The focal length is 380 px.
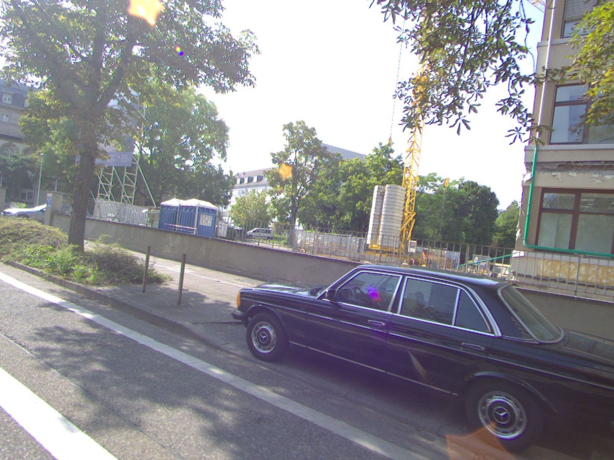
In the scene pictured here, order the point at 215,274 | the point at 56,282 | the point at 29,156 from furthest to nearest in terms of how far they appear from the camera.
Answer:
1. the point at 29,156
2. the point at 215,274
3. the point at 56,282

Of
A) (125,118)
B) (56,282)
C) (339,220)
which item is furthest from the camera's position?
(339,220)

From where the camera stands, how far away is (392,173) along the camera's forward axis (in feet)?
119

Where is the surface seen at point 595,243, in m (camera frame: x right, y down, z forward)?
(14.63, 0.66, 18.92)

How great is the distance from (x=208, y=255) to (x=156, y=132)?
70.1ft

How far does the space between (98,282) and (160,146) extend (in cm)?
2479

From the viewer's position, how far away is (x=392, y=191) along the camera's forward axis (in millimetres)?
31890

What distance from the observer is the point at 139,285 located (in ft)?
27.5

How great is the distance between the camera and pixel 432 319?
4.58 meters

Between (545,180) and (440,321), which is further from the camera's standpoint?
(545,180)

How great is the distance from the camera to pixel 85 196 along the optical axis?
9.71m

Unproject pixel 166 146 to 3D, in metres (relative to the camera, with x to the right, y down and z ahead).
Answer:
(-11.27, -6.43, 30.76)

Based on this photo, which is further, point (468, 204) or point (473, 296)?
point (468, 204)

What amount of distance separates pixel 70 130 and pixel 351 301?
102 feet

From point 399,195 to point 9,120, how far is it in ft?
221

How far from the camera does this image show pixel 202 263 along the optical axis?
12794 millimetres

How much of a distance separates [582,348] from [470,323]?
158cm

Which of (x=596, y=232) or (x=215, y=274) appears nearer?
(x=215, y=274)

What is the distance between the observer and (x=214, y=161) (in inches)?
1477

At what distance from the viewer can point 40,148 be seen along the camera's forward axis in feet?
120

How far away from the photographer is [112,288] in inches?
302

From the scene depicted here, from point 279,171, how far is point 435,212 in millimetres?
34482

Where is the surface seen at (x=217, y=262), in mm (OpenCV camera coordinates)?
(-2915, 1018, 12382)
